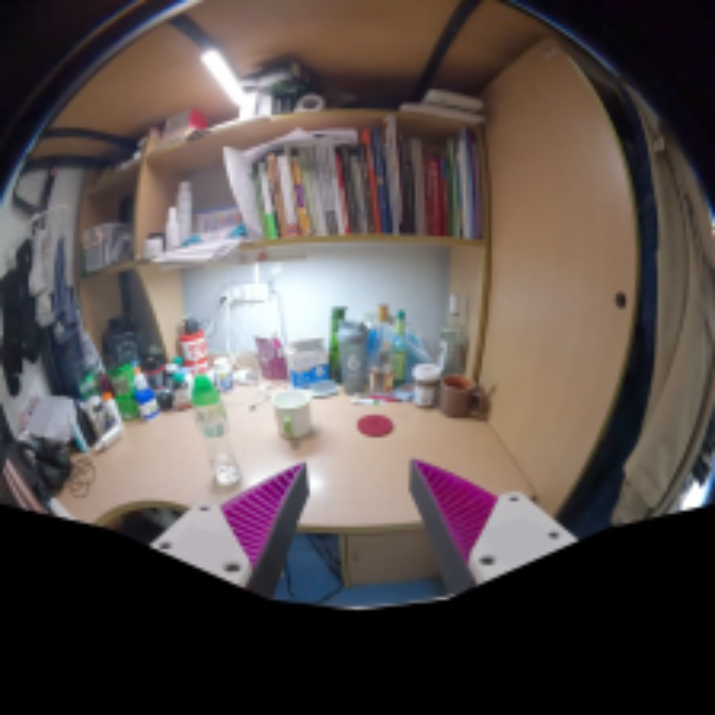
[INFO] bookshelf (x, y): (352, 186)
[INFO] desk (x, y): (352, 480)
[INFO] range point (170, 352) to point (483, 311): 101.7 cm
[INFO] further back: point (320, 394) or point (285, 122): Point (320, 394)
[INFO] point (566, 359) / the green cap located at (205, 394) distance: 63.5 cm
